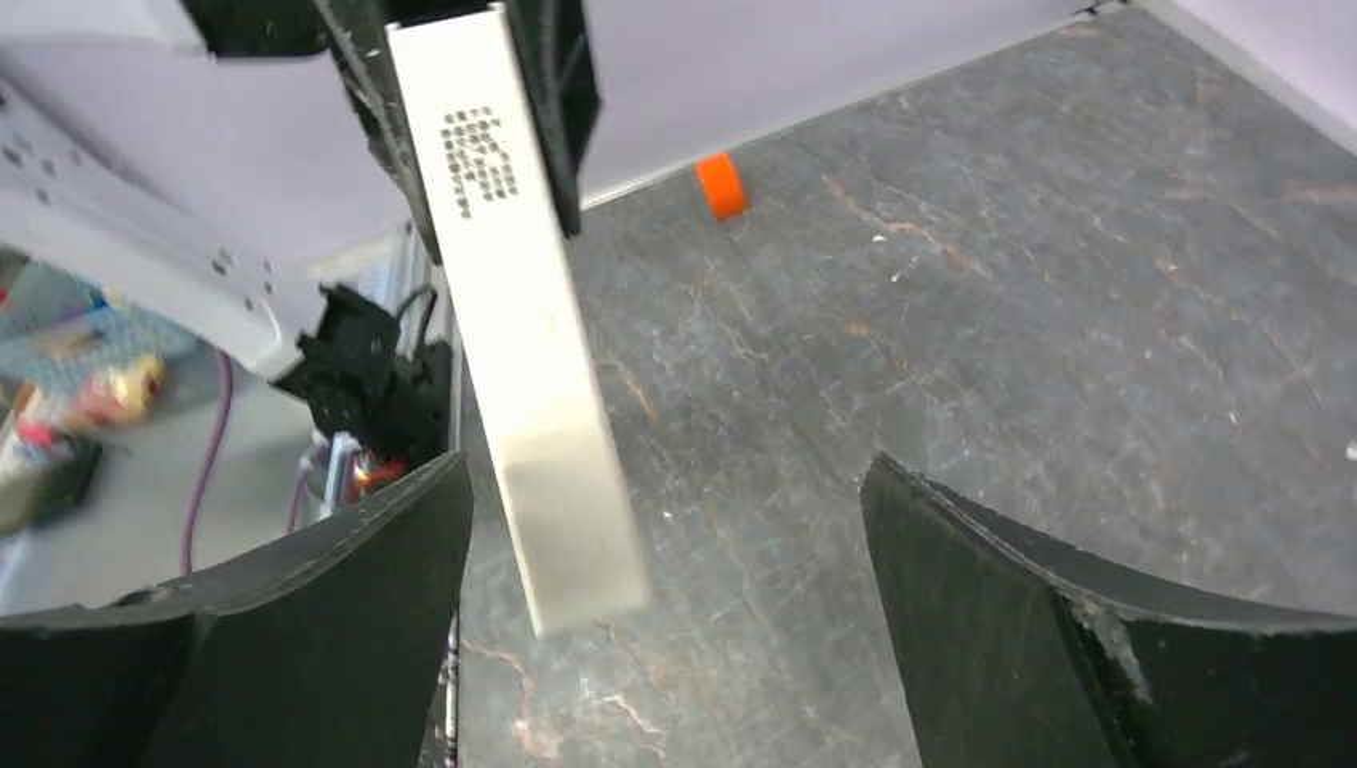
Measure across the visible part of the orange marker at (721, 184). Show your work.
True size ≈ 5.6 cm
Opposite edges: (710, 158), (734, 215)
Size in pixels = √((734 - 710)² + (215 - 158)²) = 62 px
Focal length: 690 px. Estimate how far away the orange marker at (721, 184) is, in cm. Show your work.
Distance = focal length × true size / size in pixels = 690 × 5.6 / 62 = 62.3 cm
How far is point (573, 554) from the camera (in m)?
0.17
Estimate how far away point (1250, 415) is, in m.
0.41
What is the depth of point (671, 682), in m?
0.42
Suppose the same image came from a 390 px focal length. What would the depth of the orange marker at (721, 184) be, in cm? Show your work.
Distance = focal length × true size / size in pixels = 390 × 5.6 / 62 = 35.2 cm
